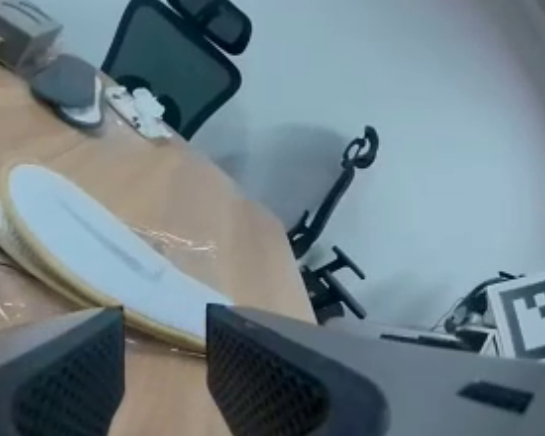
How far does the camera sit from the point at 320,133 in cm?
165.6
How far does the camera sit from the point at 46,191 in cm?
19.6
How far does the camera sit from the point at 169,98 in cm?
99.9
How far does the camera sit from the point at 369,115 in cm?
166.8
